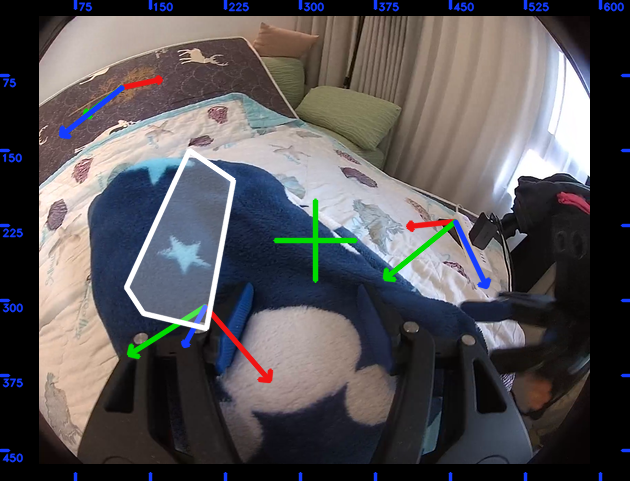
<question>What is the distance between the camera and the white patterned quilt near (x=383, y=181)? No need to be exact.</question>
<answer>That's 587 mm.</answer>
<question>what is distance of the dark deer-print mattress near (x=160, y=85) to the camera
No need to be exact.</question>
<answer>Looks like 572 mm.</answer>
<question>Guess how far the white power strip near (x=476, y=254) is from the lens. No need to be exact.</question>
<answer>The camera is 316 mm from the white power strip near (x=476, y=254).</answer>
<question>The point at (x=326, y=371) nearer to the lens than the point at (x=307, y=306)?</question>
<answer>yes</answer>
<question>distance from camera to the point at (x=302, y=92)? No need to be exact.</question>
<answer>About 1128 mm.</answer>
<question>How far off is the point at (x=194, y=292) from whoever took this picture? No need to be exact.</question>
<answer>About 108 mm from the camera.</answer>
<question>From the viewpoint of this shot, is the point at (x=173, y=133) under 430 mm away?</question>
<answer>no</answer>
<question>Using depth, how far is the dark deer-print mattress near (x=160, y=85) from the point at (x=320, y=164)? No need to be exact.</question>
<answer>About 812 mm, straight-line.</answer>
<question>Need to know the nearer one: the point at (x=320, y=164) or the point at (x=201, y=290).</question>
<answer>The point at (x=201, y=290) is the nearer one.</answer>
